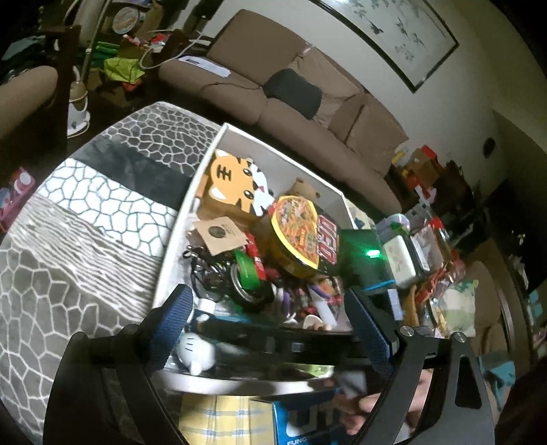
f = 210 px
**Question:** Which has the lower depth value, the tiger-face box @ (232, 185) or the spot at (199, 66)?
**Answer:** the tiger-face box @ (232, 185)

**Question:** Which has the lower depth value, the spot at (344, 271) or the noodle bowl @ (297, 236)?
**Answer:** the spot at (344, 271)

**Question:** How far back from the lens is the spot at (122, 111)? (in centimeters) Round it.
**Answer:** ~90 centimeters

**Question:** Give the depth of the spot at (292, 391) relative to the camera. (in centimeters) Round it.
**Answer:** ~14 centimeters

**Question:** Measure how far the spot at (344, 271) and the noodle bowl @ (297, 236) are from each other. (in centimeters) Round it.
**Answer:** ~17 centimeters

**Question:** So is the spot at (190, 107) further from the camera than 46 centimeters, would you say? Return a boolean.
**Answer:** true

